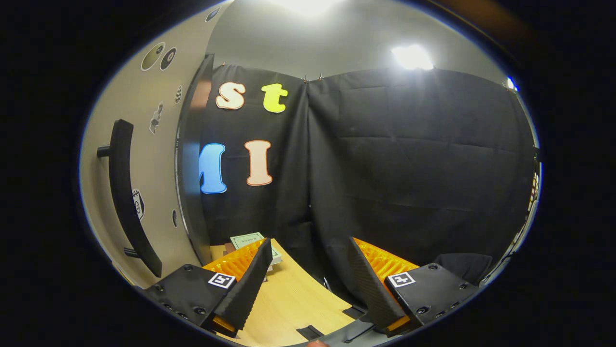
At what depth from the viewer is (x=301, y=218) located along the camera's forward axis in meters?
1.074

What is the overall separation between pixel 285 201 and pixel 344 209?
0.416m

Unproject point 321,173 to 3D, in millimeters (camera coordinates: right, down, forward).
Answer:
(81, -4, 955)

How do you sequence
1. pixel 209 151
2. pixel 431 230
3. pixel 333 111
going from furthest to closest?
pixel 333 111 → pixel 209 151 → pixel 431 230

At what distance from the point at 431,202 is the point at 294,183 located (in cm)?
83.7

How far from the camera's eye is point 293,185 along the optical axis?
104.8 cm

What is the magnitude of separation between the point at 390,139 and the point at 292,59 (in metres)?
1.158

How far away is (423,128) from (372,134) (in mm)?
279

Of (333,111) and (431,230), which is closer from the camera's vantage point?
(431,230)

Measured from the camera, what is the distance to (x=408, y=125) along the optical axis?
61.1 cm

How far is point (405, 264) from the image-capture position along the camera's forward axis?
77mm

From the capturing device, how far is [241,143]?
2.786ft

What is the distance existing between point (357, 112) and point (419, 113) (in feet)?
1.168

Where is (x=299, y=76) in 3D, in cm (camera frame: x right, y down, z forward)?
(-7.8, -97.6, 112.6)

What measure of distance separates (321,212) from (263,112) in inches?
32.72

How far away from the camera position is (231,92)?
0.757 meters

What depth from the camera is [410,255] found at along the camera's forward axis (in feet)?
1.849

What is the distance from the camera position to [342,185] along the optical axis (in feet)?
2.806

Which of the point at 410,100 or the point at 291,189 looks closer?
the point at 410,100

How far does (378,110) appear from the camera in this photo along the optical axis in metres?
0.716

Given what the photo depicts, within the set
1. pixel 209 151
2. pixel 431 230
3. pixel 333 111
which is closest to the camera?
pixel 431 230

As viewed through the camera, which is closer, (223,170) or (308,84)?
(223,170)

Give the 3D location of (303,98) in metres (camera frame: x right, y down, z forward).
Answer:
(-0.035, -0.669, 1.096)
